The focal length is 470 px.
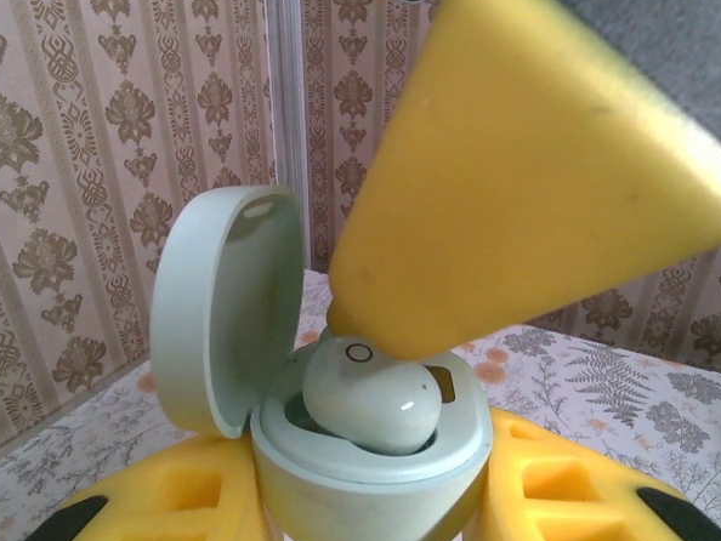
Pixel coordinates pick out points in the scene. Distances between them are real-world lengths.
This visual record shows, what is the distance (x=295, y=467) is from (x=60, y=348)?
588mm

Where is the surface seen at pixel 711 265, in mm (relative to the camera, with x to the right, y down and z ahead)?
(450, -7, 599)

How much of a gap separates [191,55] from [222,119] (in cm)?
10.0

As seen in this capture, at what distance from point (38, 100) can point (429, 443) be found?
0.552 meters

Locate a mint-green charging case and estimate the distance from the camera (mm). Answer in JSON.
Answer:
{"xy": [369, 472], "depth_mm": 61}

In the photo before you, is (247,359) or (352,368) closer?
(352,368)

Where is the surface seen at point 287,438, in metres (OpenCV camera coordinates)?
(-0.010, 0.024, 0.067)

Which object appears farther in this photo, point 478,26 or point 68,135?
point 68,135

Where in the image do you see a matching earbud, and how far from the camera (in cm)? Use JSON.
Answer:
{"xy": [375, 399], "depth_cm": 6.4}

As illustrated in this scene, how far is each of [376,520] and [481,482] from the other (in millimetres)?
16

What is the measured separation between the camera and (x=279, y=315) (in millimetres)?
107

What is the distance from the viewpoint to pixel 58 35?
1.537ft

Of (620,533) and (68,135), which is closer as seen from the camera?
(620,533)

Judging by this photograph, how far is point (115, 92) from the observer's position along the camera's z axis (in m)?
0.535

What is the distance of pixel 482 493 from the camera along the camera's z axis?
2.63 inches

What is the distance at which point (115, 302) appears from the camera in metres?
0.595

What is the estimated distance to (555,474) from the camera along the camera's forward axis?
69mm

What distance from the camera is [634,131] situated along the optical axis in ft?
0.117

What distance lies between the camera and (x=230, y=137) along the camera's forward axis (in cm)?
71.1
